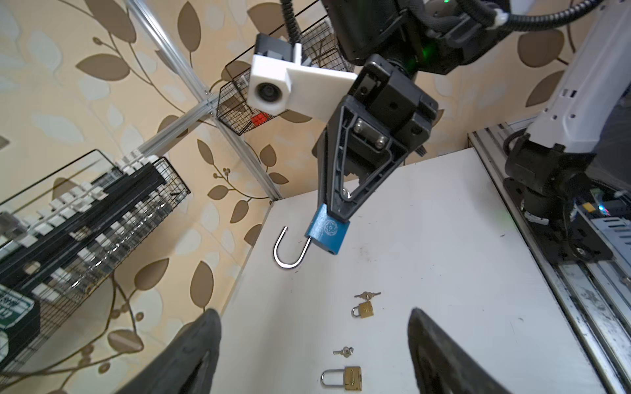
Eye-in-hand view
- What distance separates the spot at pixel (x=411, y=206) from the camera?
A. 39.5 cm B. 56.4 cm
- B
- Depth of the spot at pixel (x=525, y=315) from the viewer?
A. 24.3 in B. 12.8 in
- B
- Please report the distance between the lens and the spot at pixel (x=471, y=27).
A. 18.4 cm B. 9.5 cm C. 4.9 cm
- A
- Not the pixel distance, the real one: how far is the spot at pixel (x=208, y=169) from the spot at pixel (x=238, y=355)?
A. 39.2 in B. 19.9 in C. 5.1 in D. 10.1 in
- B
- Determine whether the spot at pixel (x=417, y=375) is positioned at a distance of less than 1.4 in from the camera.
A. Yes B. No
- B
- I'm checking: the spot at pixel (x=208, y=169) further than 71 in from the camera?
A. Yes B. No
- B
